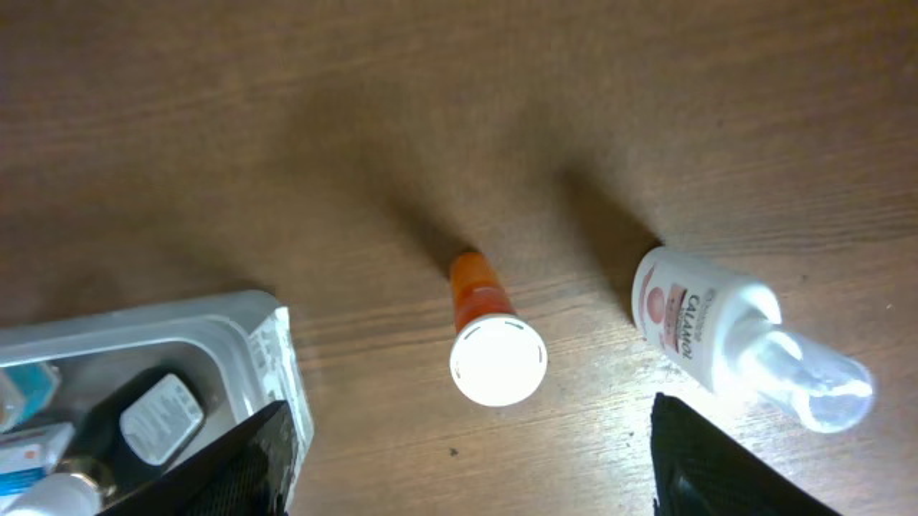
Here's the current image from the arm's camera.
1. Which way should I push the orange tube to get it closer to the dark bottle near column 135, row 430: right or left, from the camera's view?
left
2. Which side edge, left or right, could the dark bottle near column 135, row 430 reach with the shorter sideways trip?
left
